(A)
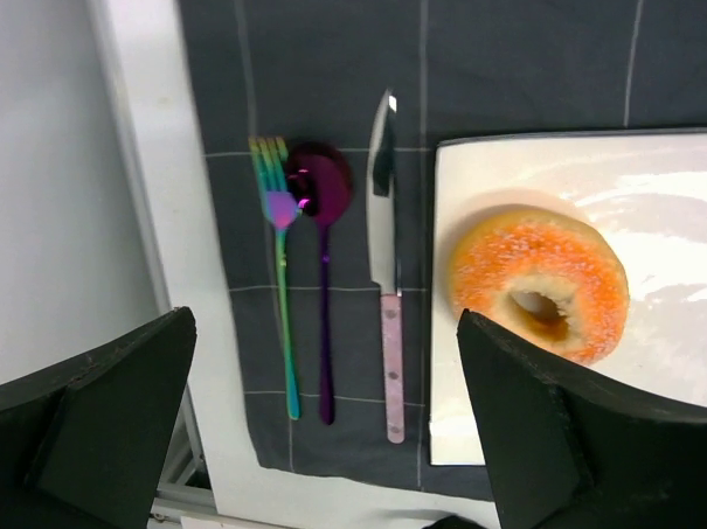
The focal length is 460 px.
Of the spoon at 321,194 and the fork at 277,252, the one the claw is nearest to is the spoon.
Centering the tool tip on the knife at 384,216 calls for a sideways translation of 3.0 centimeters to the right.
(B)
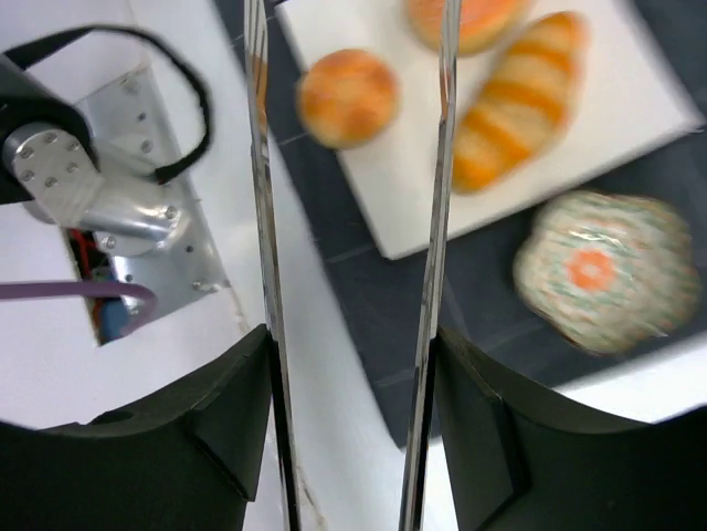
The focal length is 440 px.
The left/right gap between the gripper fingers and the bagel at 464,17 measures 7.0 centimeters to the right.
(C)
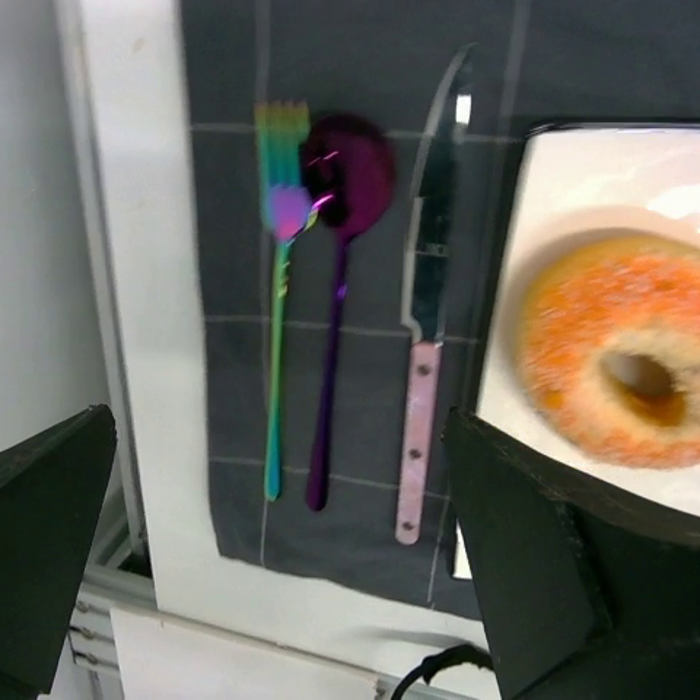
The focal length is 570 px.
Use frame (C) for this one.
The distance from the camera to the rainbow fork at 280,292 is 27.3 centimeters.
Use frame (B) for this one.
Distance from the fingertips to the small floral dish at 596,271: 21.0 centimeters.
